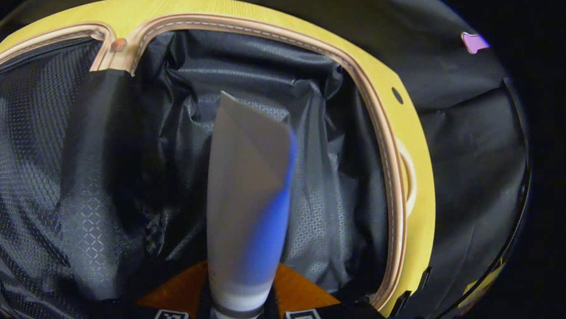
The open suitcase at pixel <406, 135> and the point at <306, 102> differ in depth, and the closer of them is the point at <306, 102>.
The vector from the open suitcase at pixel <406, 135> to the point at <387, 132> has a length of 30.1 cm.
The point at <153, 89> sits 11.7 cm from the camera.
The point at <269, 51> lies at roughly 16.3 cm from the camera.
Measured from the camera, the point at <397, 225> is 15.1 cm away.
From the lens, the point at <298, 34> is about 15.9 cm away.
